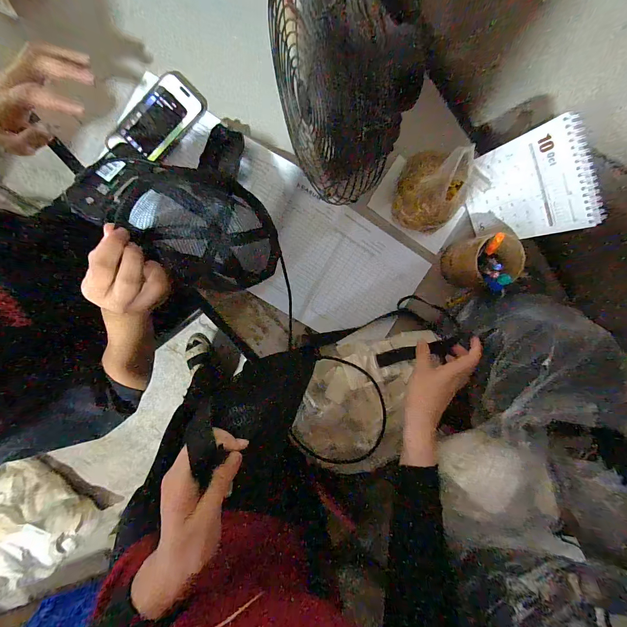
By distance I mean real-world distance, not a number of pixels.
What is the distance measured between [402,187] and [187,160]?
34.7 cm

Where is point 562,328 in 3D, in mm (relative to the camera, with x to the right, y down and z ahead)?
(349, 21, 426)

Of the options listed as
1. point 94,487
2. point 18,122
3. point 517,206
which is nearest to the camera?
point 18,122

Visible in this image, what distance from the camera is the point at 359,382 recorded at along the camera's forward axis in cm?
51.2

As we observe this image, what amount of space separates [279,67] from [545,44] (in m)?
0.367

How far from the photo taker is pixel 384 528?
0.438m

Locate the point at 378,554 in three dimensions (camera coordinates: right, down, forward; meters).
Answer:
(0.090, 0.335, 0.423)

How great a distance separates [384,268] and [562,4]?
1.288 feet

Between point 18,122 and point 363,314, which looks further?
point 363,314

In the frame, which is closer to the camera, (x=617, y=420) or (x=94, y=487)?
(x=617, y=420)

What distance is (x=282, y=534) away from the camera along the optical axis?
443mm

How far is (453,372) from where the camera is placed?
408 millimetres

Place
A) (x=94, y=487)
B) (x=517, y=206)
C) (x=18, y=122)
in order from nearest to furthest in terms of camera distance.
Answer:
(x=18, y=122) < (x=517, y=206) < (x=94, y=487)

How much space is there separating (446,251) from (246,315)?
14.59 inches

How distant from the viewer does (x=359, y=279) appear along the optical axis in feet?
1.768

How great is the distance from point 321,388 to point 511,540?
1.021 feet

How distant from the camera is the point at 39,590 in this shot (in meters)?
1.095

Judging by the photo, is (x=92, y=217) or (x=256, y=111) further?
(x=256, y=111)

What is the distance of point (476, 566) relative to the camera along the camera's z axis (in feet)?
1.251

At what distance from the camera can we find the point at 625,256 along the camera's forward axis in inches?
19.06

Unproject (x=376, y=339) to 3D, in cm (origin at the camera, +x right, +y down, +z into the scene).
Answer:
(11.4, 4.6, 54.8)

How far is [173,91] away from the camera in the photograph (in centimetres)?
45.7

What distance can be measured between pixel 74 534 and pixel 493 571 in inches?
56.36
